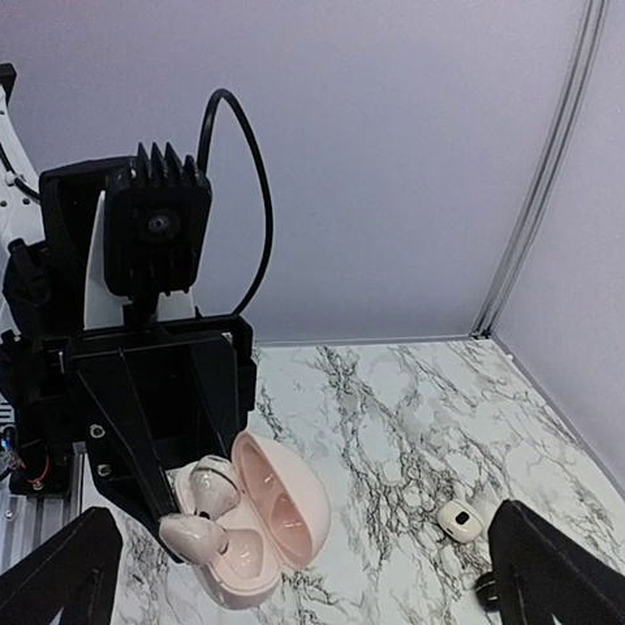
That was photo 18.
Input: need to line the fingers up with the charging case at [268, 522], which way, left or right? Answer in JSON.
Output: {"value": "left"}
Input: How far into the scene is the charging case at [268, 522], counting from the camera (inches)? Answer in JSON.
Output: {"value_in": 4.8}
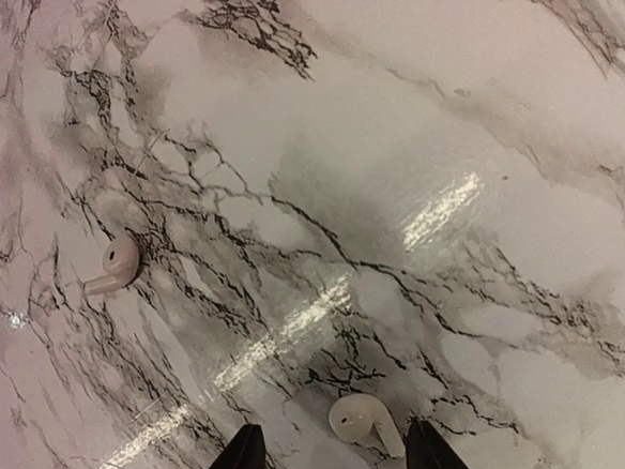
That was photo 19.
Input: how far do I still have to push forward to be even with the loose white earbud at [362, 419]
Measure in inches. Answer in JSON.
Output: {"value_in": 0.8}
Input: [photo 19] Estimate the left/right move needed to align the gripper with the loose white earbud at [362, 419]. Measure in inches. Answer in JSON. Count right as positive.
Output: {"right_in": 0.4}
